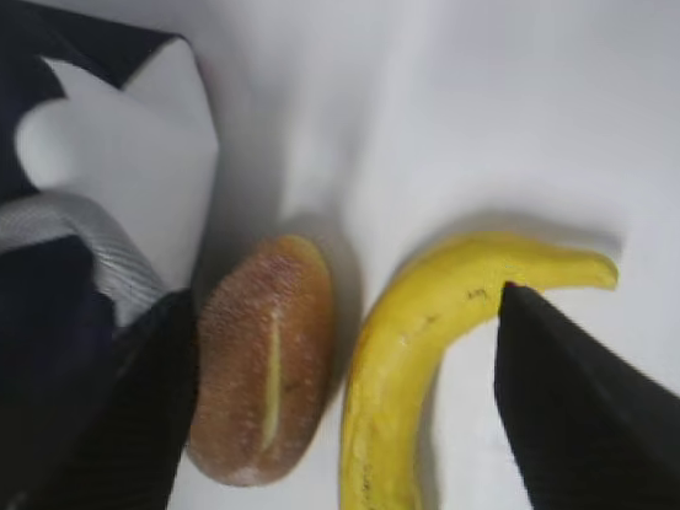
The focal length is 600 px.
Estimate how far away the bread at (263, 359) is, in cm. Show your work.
Physical span ≈ 10.3 cm
Edge pixels: (254, 484), (273, 240)
Span in pixels = √((273 - 254)² + (484 - 240)²) = 245 px
Distance = focal length · physical span / span in pixels = 600 · 10.3 / 245 = 25.2 cm
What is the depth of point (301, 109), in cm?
28.1
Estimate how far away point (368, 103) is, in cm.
26.9
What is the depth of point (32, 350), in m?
0.212
